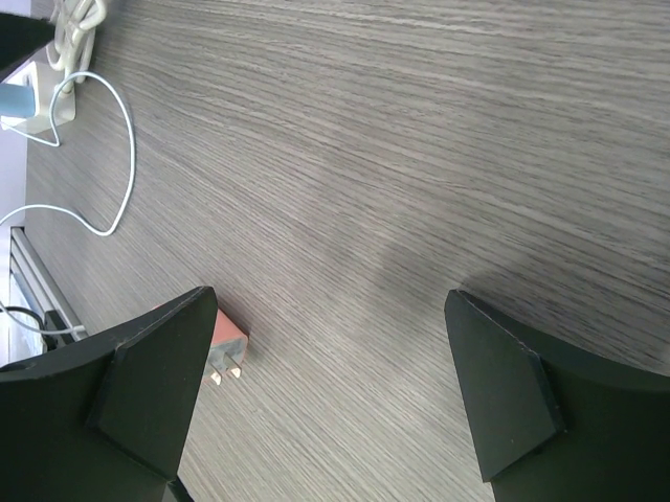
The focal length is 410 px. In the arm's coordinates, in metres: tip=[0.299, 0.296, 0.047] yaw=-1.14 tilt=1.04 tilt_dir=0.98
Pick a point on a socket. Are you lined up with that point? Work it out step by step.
Socket: at (42, 110)
Where the gripper would land if it went straight down: (381, 290)
Gap right in the image: about -0.364 m
Gap up in the image: about 0.137 m
Image right, in the arm's axes = (cos(yaw), sin(yaw)) = (cos(-1.14), sin(-1.14)) = (0.418, -0.909)
Image up, in the arm's axes = (-sin(yaw), cos(yaw)) = (0.909, 0.418)
Move = gap right * image right + gap up * image up = -0.364 * (0.418, -0.909) + 0.137 * (0.909, 0.418) = (-0.028, 0.388) m
Target = tip + move = (0.299, 0.296) + (-0.028, 0.388) = (0.271, 0.684) m
Distance to move = sqrt((-0.028)^2 + 0.388^2) = 0.389 m
Lined up (within 0.02 m)? 0.389 >= 0.02, so no
